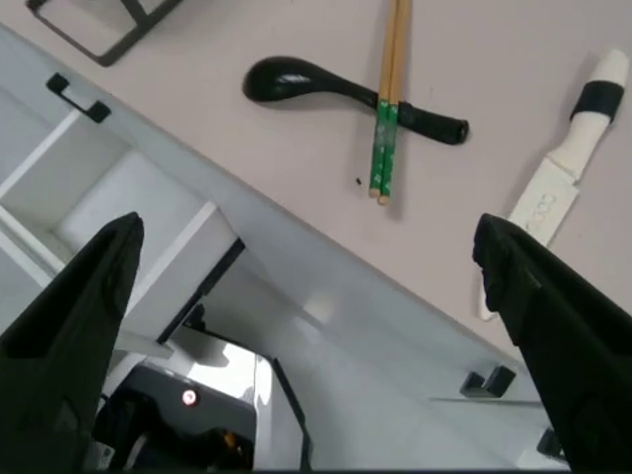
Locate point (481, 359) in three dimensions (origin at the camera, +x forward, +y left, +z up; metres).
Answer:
(0.366, -0.134, -0.101)

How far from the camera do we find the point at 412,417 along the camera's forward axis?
0.945m

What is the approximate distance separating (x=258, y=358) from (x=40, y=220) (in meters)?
0.465

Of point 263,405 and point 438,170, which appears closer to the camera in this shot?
point 438,170

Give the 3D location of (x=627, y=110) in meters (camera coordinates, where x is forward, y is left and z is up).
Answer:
(0.314, -0.212, 0.087)

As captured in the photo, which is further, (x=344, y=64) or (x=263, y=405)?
(x=263, y=405)

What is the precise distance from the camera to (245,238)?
25.74 inches

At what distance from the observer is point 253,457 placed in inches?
30.10

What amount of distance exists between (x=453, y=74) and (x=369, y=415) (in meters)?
0.807

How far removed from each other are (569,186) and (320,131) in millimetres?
167

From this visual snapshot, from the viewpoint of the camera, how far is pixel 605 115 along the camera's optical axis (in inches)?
11.76

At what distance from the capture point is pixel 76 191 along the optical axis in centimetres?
76.9

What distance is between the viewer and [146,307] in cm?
59.9

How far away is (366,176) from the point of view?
30.7 cm

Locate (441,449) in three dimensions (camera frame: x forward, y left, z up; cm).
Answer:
(92.5, -25.9, -44.4)

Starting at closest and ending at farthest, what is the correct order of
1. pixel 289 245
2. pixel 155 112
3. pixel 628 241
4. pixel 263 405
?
pixel 628 241 → pixel 155 112 → pixel 289 245 → pixel 263 405

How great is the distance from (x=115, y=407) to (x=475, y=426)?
0.663 meters

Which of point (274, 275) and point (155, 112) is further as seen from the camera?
point (274, 275)

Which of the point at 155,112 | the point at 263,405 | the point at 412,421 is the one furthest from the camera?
the point at 412,421

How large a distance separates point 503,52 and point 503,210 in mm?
130

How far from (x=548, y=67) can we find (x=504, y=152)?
0.267 feet

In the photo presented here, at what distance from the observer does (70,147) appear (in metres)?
0.706

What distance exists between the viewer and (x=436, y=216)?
29.4cm
